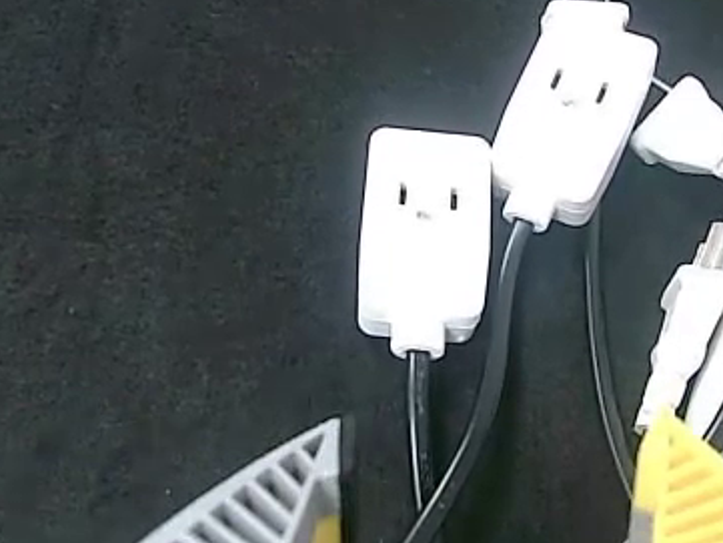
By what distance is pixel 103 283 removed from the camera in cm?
21.8

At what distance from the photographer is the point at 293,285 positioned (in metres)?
0.221

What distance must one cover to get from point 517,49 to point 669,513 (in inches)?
6.85

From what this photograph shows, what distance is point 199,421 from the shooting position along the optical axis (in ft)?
0.669

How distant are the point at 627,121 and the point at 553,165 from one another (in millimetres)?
23

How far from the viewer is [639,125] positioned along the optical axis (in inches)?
9.79

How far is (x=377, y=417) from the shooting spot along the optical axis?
8.13 inches

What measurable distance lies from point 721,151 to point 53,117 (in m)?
0.172

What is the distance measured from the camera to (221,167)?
0.235 m

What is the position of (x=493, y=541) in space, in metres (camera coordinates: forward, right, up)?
(0.195, 0.028, -0.058)

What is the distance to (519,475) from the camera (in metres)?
0.202

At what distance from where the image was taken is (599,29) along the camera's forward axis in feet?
0.771

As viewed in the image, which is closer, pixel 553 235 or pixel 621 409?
pixel 621 409

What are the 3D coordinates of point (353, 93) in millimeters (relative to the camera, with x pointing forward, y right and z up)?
(249, -2, 49)

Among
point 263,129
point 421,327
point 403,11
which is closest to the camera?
point 421,327

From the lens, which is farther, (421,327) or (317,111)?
(317,111)

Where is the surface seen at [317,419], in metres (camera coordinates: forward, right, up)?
(0.205, -0.010, -0.033)

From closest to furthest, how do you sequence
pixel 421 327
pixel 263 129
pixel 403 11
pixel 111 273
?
pixel 421 327 → pixel 111 273 → pixel 263 129 → pixel 403 11

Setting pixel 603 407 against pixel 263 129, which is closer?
pixel 603 407

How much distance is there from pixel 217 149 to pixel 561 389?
0.106m

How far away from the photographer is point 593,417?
0.209 metres

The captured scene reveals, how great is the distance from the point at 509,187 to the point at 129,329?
0.096 meters

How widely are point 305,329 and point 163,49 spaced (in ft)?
0.303
